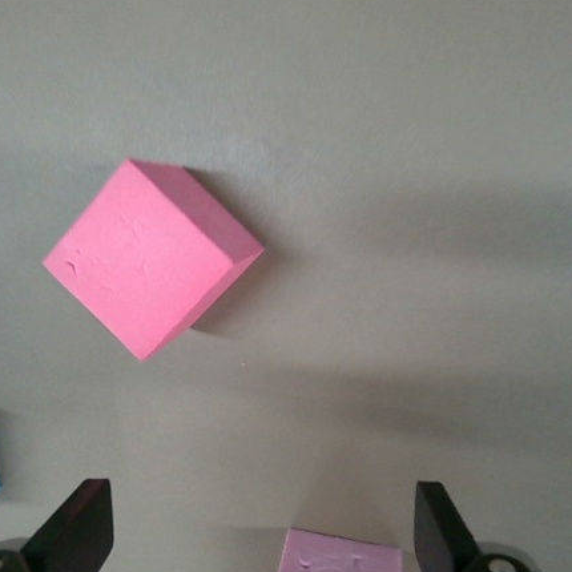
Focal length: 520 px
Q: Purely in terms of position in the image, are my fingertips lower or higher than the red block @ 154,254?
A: The fingertips are lower in the image.
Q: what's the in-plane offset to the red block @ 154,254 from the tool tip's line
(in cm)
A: 4.6 cm left and 8.3 cm up should do it.
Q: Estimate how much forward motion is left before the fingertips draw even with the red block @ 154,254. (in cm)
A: It's 5.0 cm.
